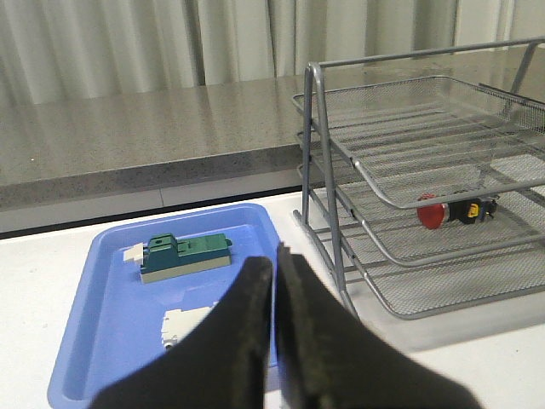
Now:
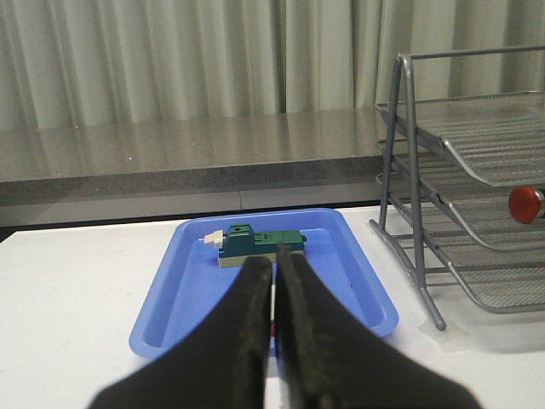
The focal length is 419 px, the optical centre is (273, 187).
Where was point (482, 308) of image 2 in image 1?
[394, 316]
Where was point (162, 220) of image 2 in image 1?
[73, 227]
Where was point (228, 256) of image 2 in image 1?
[151, 272]
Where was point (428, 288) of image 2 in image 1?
[348, 287]
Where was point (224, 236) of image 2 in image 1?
[145, 249]
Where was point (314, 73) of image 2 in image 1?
[232, 42]
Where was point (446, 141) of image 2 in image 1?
[356, 162]
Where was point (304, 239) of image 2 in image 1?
[229, 244]
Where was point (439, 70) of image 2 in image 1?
[356, 35]
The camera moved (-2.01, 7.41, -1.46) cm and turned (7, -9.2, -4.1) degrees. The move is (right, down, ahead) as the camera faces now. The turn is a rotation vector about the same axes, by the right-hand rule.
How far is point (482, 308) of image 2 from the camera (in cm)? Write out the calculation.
In image 1: (394, 316)
Lens distortion: small
Corrected for the turn = (394, 316) rotated by (-7, 9.2, 4.1) degrees = (467, 397)
Shift in y = 397 − 308 = 89 px
Pixels from centre = 397 − 187 = 210 px
Depth = (focal length × move down − pixels from centre × move ahead) ÷ shift = (419 × 7.41 − 210 × (-1.46)) ÷ 89 = (3104.79 − (-306.6)) ÷ 89 = 3411.39 ÷ 89 = 38.3 cm
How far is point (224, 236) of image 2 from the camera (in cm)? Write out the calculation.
In image 1: (145, 249)
Lens distortion: small
Corrected for the turn = (145, 249) rotated by (-7, 9.2, 4.1) degrees = (208, 292)
Shift in y = 292 − 236 = 56 px
Pixels from centre = 292 − 187 = 105 px
Depth = (focal length × move down − pixels from centre × move ahead) ÷ shift = (419 × 7.41 − 105 × (-1.46)) ÷ 56 = (3104.79 − (-153.3)) ÷ 56 = 3258.09 ÷ 56 = 58.2 cm
